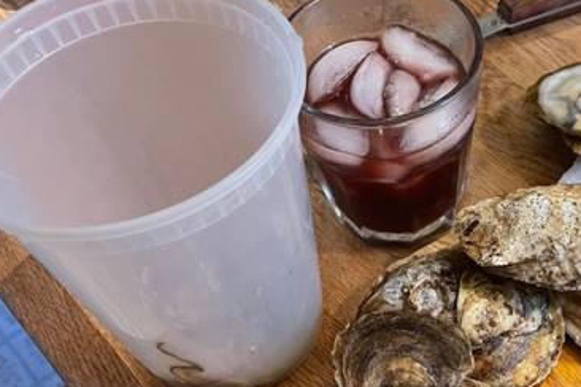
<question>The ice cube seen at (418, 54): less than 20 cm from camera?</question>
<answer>no</answer>
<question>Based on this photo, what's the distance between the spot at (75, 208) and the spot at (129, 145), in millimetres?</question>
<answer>36 mm</answer>
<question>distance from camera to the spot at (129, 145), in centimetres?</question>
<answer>54.2 cm</answer>
